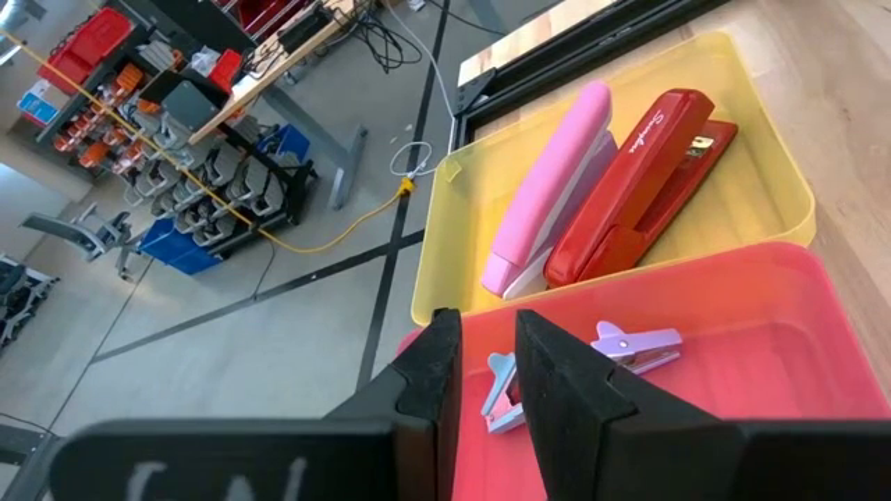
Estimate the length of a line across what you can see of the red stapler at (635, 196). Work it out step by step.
Actual span ≈ 5.7 cm
Edges: (605, 174), (668, 221)
Apparent span = √((668 - 605)² + (221 - 174)²) = 79 px
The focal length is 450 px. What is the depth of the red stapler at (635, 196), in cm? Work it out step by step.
Depth = focal length · actual span / apparent span = 450 · 5.7 / 79 = 32.5 cm
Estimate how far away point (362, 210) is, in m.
2.481
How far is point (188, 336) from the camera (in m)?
2.899
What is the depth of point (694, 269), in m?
0.236
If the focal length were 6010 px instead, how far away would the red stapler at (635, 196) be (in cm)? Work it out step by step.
Depth = focal length · actual span / apparent span = 6010 · 5.7 / 79 = 433.6 cm
